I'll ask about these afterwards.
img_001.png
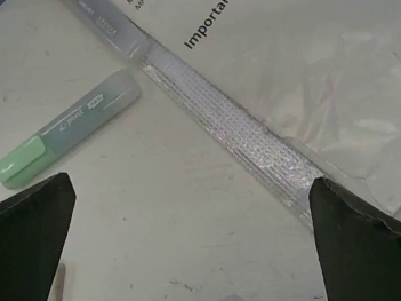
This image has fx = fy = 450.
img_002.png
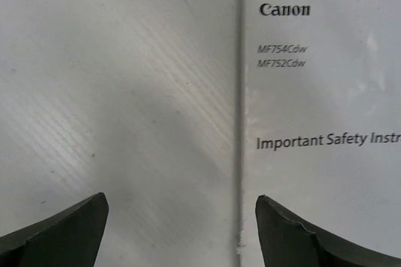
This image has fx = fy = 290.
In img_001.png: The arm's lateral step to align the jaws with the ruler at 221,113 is 13 mm right.
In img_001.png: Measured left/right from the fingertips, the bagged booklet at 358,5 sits 93 mm right.
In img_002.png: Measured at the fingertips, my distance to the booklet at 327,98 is 117 mm.
